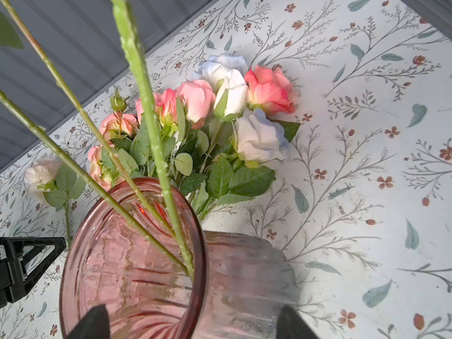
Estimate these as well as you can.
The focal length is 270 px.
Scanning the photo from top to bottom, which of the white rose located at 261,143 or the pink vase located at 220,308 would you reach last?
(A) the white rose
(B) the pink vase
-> B
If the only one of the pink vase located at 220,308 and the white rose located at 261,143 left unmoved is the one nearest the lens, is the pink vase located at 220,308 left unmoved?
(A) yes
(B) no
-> A
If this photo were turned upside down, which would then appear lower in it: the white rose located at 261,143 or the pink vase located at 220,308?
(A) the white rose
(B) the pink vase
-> A
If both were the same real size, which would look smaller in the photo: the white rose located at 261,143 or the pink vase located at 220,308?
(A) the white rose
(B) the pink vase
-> A
